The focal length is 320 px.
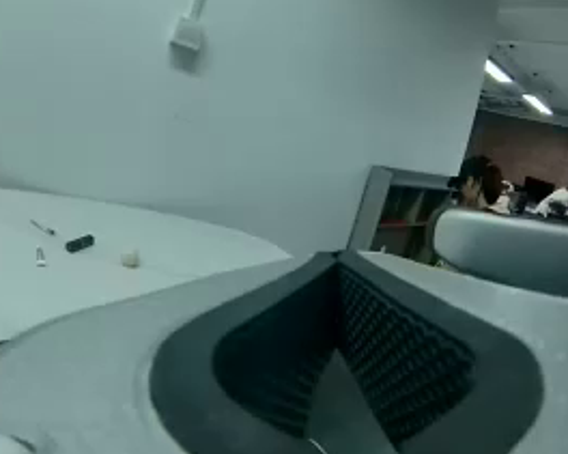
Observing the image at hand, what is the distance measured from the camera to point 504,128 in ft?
15.128

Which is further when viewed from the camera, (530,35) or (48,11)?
(530,35)

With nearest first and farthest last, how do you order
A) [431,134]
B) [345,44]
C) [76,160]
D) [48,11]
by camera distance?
[48,11] → [76,160] → [345,44] → [431,134]

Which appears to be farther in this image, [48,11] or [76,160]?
[76,160]

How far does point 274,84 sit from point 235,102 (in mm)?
165

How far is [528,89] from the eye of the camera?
3.498 m

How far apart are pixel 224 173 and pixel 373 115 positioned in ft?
2.485

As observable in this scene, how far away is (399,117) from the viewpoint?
153.9 cm

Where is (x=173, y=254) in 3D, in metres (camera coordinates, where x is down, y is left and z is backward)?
(0.084, 0.298, -0.926)

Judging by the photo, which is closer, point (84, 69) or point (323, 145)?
point (84, 69)

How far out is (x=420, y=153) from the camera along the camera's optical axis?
1764mm

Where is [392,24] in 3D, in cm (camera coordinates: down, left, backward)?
(-93.2, -50.4, -125.6)

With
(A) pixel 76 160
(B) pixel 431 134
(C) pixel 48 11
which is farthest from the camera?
(B) pixel 431 134

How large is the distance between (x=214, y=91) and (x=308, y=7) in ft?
1.625

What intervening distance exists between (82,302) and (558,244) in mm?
756

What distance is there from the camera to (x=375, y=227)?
1.582 meters

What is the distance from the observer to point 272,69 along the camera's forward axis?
43.07 inches

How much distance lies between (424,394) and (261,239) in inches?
43.18

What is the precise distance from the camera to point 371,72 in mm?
1321

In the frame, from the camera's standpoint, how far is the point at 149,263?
0.857m

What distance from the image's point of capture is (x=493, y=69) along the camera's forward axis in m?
3.151

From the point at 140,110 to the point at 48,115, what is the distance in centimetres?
27.6

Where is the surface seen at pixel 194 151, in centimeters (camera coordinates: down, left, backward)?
(-24.4, 31.1, -110.9)
